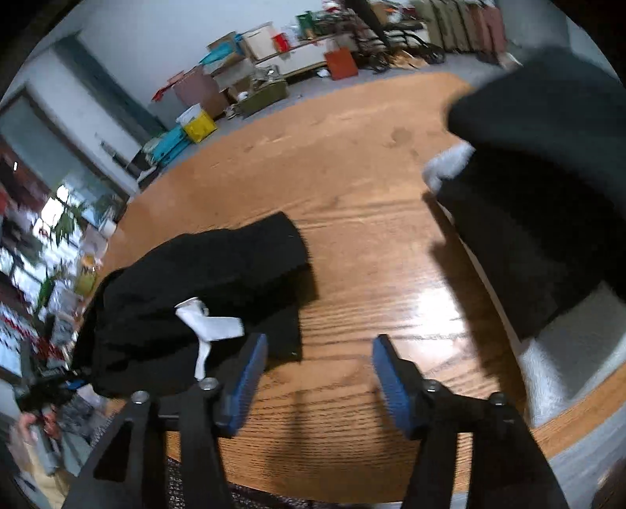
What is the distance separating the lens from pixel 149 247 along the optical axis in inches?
17.78

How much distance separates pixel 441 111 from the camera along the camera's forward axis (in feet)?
1.018

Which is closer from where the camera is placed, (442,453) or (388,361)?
(442,453)

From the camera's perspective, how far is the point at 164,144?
6.717ft

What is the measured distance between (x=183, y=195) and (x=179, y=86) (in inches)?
91.81

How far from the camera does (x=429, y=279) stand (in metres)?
0.186

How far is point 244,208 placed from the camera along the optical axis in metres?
0.357

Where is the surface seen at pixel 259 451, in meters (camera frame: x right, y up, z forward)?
(-0.047, -0.169, 0.156)

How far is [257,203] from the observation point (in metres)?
0.348

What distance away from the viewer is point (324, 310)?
0.690 ft

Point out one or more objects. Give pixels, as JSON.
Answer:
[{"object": "white tag", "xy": [207, 322]}]

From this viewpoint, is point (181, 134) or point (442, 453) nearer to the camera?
point (442, 453)

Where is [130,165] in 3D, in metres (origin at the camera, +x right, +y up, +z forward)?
(-1.996, 1.023, 1.999)

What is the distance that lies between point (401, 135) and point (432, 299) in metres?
0.247

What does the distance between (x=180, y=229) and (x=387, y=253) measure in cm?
38.5

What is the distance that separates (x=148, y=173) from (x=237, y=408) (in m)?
2.812

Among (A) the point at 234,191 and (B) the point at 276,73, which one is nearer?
(A) the point at 234,191

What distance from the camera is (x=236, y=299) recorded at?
0.202m
